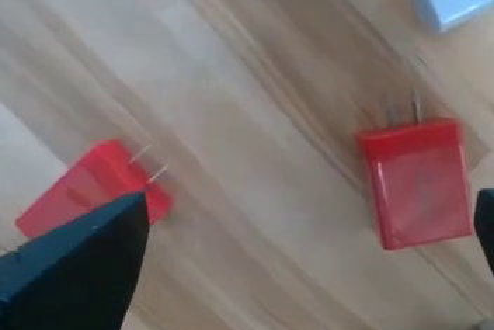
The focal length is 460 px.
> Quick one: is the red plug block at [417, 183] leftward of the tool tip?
No.
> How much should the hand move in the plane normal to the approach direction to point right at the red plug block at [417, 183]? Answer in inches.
Move the gripper 2.1 in to the right and 1.6 in down.
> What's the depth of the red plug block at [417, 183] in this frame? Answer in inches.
Looks like 8.3 in.
